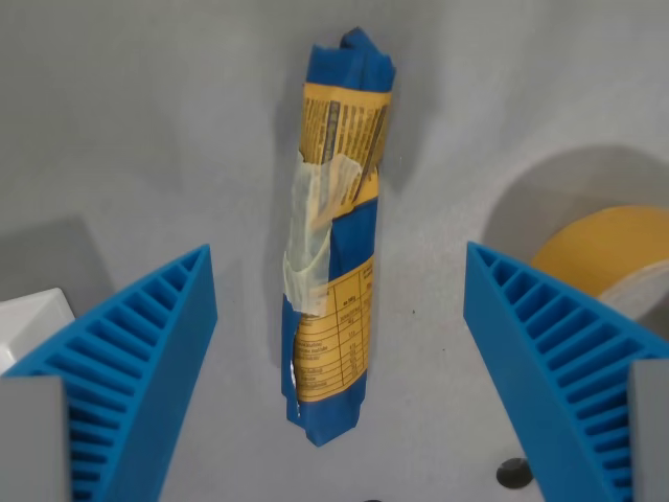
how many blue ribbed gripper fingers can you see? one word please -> two
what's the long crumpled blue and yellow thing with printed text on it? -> a folded-up wrapper or packet
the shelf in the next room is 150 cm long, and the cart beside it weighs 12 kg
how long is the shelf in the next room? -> 150 cm
In the actual world, pixel (418,175) is how far from the spot at (332,241)? I need it in centimetres. Digits only. -> 4.8
Guess how far the spot at (332,241) is from the lens. I need it in centimetres. Digits only. -> 21.9
If you stretched a string from pixel (83,236) straight to pixel (271,220), how long would it be? I need it in centimetres. Digits only. -> 7.4
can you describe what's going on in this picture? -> a gripper with two blue ribbed fingers is over a plain grey surface, with a crumpled blue and yellow wrapper taped up between them. part of a yellow roll-like thing shows at the right edge, and a white object pokes in at the left. there's also a small black round thing near the bottom right.
Next: depth of pixel (399,431) minus depth of pixel (418,175). I need it in centimetres. Digits only. -> 4.5
